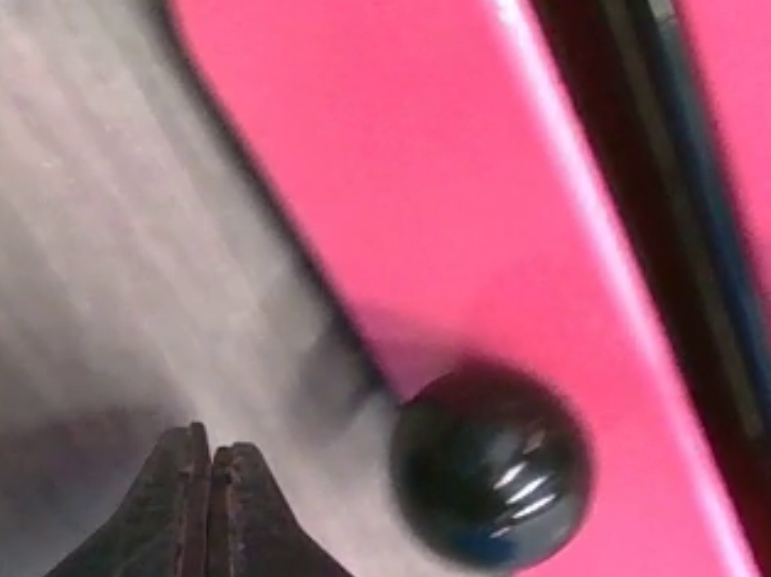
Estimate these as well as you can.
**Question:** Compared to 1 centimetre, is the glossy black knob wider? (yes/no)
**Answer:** yes

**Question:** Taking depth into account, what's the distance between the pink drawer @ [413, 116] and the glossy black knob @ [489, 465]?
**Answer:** 5.2 centimetres

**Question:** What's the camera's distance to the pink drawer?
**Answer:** 13.3 centimetres

